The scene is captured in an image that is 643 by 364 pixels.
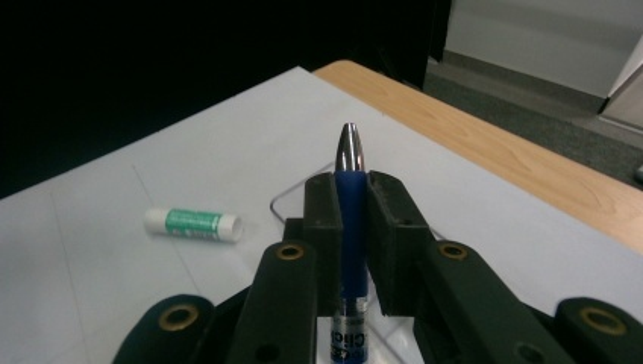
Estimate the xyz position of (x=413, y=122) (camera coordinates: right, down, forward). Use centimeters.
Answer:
(12.7, -8.2, 45.4)

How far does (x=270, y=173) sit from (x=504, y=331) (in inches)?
13.66

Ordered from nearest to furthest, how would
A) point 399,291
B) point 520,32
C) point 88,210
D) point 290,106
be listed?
1. point 399,291
2. point 88,210
3. point 290,106
4. point 520,32

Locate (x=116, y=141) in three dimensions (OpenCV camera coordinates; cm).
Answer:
(-41.4, -8.0, 66.3)

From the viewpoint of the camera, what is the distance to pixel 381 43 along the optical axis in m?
1.43

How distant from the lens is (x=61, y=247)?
0.34 m

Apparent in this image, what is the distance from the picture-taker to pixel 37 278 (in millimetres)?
315

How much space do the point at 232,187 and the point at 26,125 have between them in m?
0.42

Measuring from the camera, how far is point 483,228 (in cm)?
30.1

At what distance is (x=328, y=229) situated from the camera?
0.07m

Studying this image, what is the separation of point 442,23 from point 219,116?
1.60 meters

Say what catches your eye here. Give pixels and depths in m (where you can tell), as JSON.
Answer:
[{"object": "glue stick", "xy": [191, 223], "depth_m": 0.314}, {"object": "pen", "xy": [349, 228]}]

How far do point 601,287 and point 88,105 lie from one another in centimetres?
76.3

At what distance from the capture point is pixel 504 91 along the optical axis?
5.159 feet

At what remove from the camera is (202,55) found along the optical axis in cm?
79.0

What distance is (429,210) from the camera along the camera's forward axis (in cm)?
32.3

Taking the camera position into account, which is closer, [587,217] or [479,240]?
[479,240]

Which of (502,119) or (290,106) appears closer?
(290,106)
